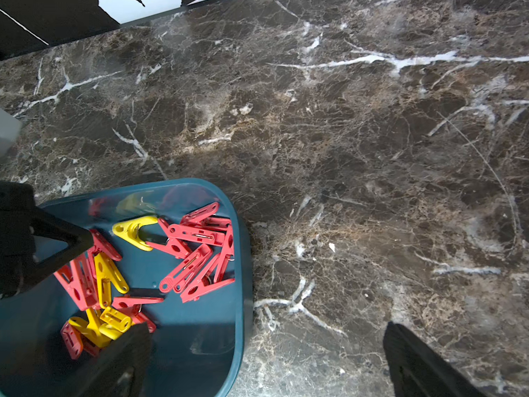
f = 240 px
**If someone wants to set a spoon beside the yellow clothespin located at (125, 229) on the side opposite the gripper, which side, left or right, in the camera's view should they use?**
Left

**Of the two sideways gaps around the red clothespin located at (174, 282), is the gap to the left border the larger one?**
No

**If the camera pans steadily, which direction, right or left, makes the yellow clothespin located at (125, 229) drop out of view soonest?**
Right

